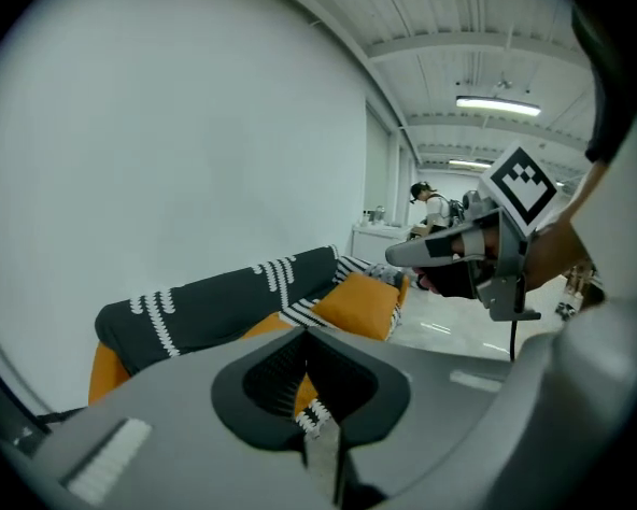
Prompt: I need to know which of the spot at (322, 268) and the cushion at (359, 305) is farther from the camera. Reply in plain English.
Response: Comparing the spot at (322, 268) with the cushion at (359, 305), the object at greater depth is the spot at (322, 268).

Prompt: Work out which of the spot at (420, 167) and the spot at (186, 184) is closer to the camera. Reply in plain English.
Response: From the camera's viewpoint, the closer of the spot at (420, 167) and the spot at (186, 184) is the spot at (186, 184).

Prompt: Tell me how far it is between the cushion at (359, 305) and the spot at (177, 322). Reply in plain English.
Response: The Euclidean distance from the cushion at (359, 305) to the spot at (177, 322) measures 33.8 inches.

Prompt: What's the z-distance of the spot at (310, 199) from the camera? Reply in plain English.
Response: Measured from the camera, the spot at (310, 199) is 43.6 inches away.

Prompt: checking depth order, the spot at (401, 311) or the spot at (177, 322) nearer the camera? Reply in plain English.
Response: Of the spot at (401, 311) and the spot at (177, 322), the shallower in depth is the spot at (177, 322).

